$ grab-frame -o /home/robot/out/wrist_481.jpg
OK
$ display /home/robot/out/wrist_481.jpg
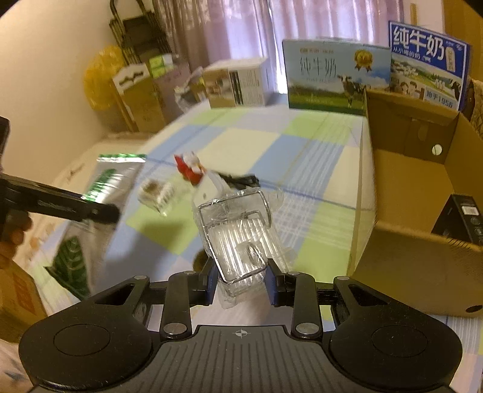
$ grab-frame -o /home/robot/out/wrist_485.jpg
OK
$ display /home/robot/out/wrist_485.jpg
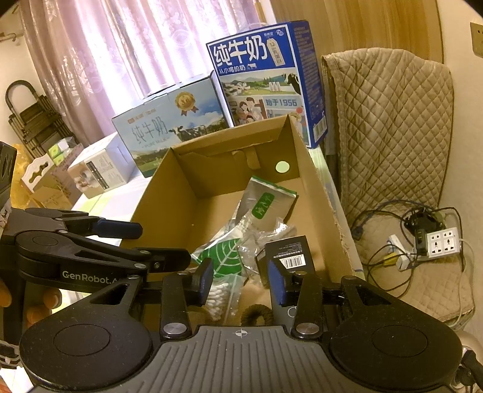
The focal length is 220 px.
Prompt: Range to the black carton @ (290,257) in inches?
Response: about 8.1 in

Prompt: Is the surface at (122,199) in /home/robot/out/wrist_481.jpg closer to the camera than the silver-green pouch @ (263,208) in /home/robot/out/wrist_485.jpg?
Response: yes

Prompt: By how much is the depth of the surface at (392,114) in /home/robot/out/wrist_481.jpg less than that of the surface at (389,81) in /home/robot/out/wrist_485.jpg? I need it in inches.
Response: 3.1 in

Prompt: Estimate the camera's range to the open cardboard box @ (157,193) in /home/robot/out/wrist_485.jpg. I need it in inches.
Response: about 12.2 in

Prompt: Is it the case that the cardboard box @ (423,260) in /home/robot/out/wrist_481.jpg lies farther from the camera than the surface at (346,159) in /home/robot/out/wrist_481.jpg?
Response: no

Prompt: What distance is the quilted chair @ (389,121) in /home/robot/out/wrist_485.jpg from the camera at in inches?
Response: about 18.2 in

